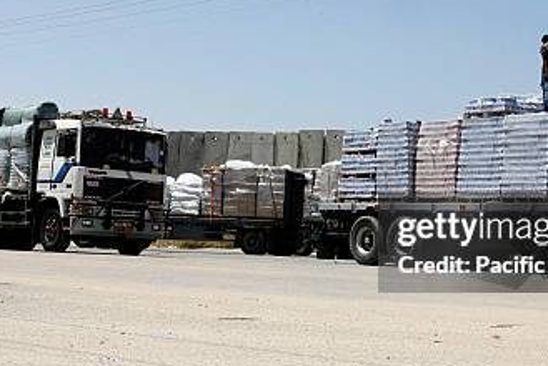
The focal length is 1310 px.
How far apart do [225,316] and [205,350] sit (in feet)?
9.91

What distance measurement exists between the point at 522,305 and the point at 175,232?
22974mm

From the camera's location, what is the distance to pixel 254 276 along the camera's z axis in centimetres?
2184

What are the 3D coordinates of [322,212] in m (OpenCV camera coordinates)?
(1.14, 0.69, 30.89)

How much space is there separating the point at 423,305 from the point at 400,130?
1245 centimetres

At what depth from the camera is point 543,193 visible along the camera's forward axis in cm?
2437

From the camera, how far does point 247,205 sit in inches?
1488

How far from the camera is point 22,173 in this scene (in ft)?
105

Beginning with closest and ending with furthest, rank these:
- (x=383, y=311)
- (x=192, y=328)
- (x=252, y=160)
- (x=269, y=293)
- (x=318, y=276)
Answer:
1. (x=192, y=328)
2. (x=383, y=311)
3. (x=269, y=293)
4. (x=318, y=276)
5. (x=252, y=160)

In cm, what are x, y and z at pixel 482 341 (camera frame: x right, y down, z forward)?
(180, 137, 1136)

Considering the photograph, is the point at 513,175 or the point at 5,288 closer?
the point at 5,288

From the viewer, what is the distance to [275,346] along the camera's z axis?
35.0 feet

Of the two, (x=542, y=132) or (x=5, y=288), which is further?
(x=542, y=132)

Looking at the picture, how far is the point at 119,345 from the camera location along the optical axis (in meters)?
10.5

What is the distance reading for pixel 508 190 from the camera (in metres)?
25.1

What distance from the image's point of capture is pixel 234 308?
47.5 feet

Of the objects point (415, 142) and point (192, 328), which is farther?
point (415, 142)

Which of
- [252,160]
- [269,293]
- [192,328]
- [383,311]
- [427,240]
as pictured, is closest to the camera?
[192,328]

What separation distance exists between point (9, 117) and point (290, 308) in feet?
66.5

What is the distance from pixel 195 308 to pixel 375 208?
47.5ft

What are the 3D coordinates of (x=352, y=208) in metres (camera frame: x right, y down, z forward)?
(1.75, 0.58, 29.30)

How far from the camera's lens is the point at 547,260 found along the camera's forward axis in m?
25.1

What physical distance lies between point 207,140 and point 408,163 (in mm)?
27798
